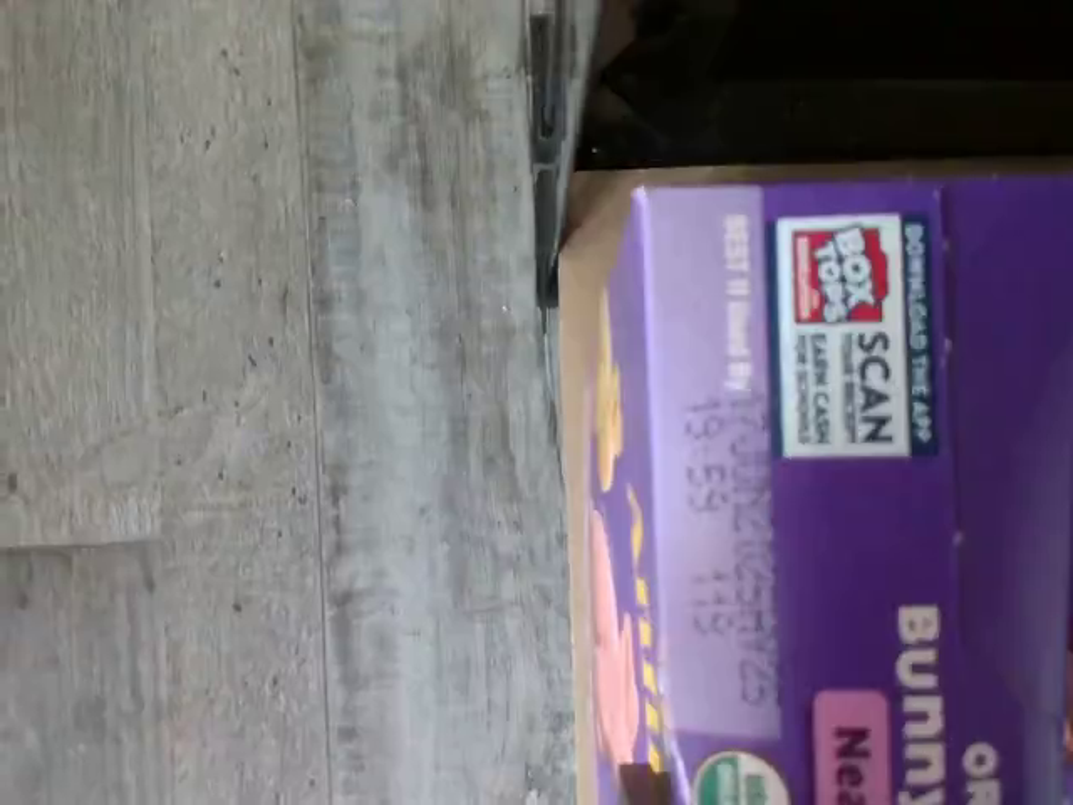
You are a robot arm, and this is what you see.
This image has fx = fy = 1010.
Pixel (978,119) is 12.1 cm above the floor.
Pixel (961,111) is 12.3 cm above the floor.
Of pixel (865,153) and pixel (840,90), pixel (865,153) is lower.
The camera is 37.9 cm above the floor.
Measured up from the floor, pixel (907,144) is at 11.0 cm.
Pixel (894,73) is 12.9 cm above the floor.
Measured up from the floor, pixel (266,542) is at 0.0 cm.
